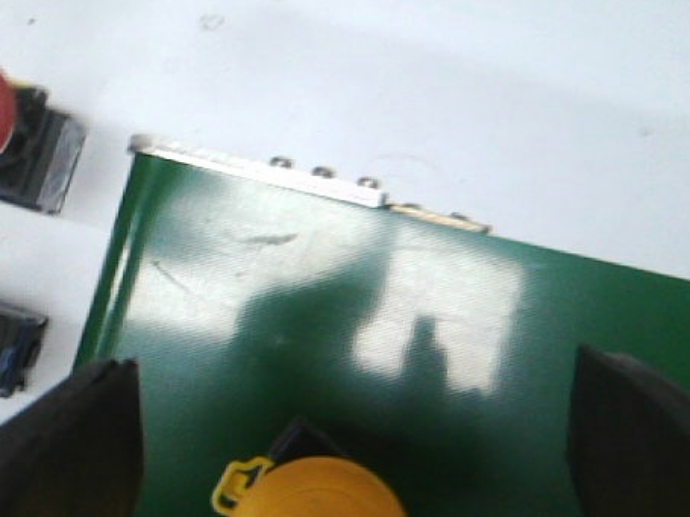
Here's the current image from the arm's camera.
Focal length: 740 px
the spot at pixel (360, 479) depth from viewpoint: 0.149 meters.
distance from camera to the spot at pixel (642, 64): 0.301 meters.
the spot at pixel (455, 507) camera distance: 0.218 meters.
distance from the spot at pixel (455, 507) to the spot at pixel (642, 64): 0.194 meters.
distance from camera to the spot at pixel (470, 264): 0.222 meters.
